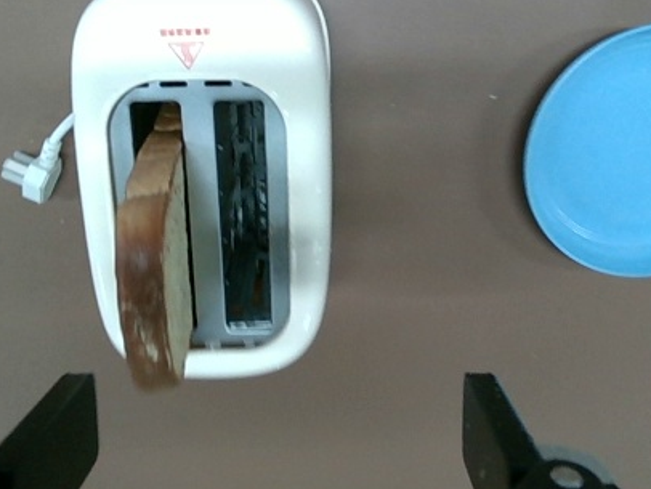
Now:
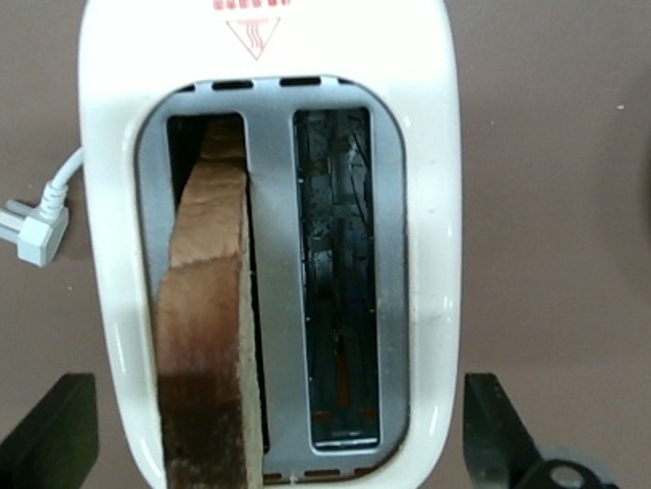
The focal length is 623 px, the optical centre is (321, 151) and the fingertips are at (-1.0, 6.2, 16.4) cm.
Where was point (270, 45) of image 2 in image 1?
[197, 60]
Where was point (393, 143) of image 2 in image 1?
[279, 126]
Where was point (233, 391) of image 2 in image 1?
[157, 266]
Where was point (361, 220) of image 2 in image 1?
[260, 175]
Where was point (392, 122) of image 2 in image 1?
[277, 112]
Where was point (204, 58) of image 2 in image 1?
[154, 66]
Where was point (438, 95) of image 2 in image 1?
[310, 97]
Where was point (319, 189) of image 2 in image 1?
[232, 154]
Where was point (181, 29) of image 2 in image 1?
[139, 47]
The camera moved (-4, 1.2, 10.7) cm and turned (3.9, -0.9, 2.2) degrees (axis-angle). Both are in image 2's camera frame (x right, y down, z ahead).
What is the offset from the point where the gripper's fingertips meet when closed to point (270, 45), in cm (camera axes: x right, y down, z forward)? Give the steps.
Match in image 1: (197, 60)
Lens distortion: small
With the camera's turn undone = (197, 60) rotated by (-3.9, 0.9, -2.2) degrees = (205, 108)
Parallax in x = 205 − 270 = -65 px
Pixels from centre = 205 − 321 = -116 px
Depth = (focal length × move right − pixels from centre × move ahead) ÷ parallax = (623 × (-4) − (-116) × 10.7) ÷ (-65) = (-2492 − (-1241.2)) ÷ (-65) = -1250.8 ÷ (-65) = 19.2 cm
Right of the camera = (x − centre x) × depth ÷ focal length = (270 − 321) × 19.2 ÷ 623 = -1.6 cm
Down from the camera = (y − centre y) × depth ÷ focal length = (45 − 151) × 19.2 ÷ 623 = -3.3 cm
From the fingertips = (right, down, depth) − fingertips = (-1.6, -3.3, 19.2) − (-1.0, 6.2, 16.4) = (-0.6, -9.5, 2.8) cm
Between the fingers? no
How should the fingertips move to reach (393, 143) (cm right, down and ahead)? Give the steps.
Match in image 1: (279, 126)
Lens distortion: small
With the camera's turn undone = (279, 126) rotated by (-3.9, 0.9, -2.2) degrees = (289, 170)
Parallax in x = 289 − 393 = -104 px
Pixels from centre = 289 − 321 = -32 px
Depth = (focal length × move right − pixels from centre × move ahead) ÷ parallax = (623 × (-4) − (-32) × 10.7) ÷ (-104) = (-2492 − (-342.4)) ÷ (-104) = -2149.6 ÷ (-104) = 20.7 cm
Right of the camera = (x − centre x) × depth ÷ focal length = (393 − 321) × 20.7 ÷ 623 = 2.4 cm
Down from the camera = (y − centre y) × depth ÷ focal length = (143 − 151) × 20.7 ÷ 623 = -0.3 cm
From the fingertips = (right, down, depth) − fingertips = (2.4, -0.3, 20.7) − (-1.0, 6.2, 16.4) = (3.4, -6.5, 4.3) cm
Between the fingers? no
